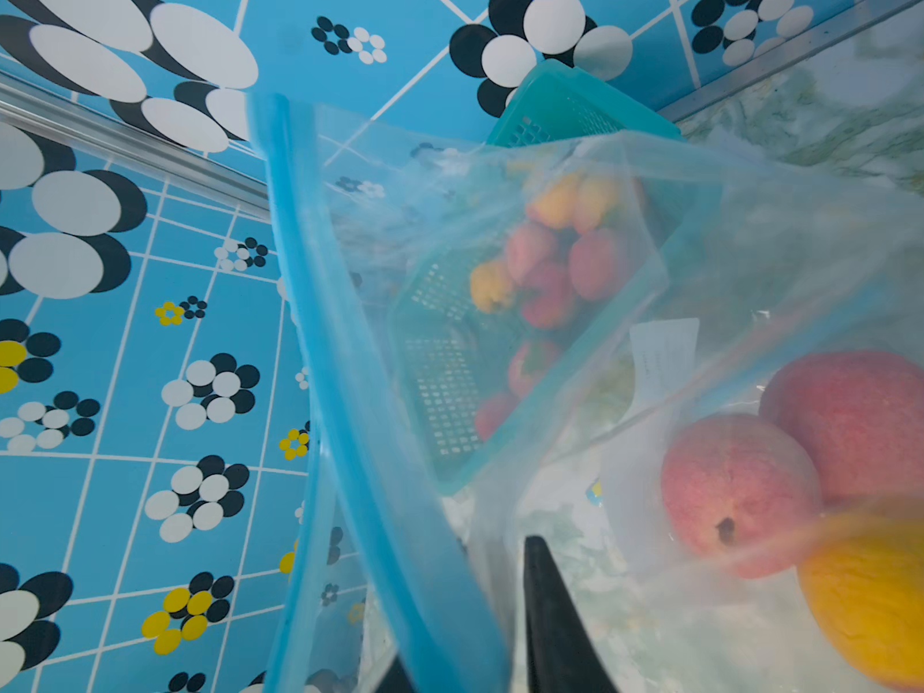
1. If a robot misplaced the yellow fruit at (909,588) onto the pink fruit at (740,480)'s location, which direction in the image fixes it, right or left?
right
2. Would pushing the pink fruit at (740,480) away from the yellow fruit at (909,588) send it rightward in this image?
no
